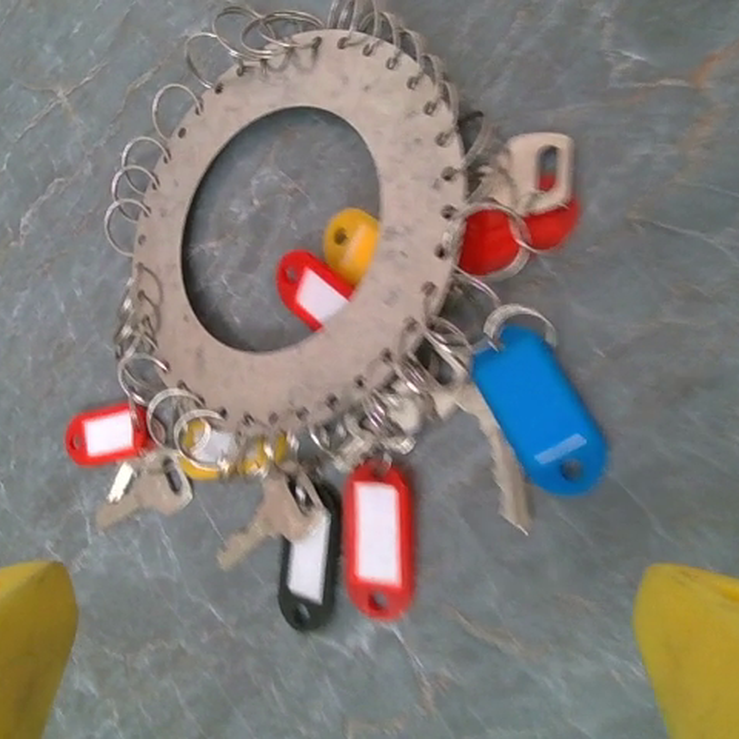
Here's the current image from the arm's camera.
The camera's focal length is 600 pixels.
If pixel size alone were used to judge real size, would that method overestimate or underestimate the red tag at column 102, row 438 relative to the blue tag at column 556, row 439?
underestimate

Is it false that the red tag at column 102, row 438 sits right of the photo's centre?
yes

If someone at the camera is told to take the rightmost of the two, which do they pick, the red-tagged key at column 379, row 516 or the blue tag at column 556, row 439?
the blue tag

Switching this landscape shot to portrait by rotating it 90 degrees to the right, is the blue tag at column 556, row 439 below or above the red tag at column 102, row 438?
below

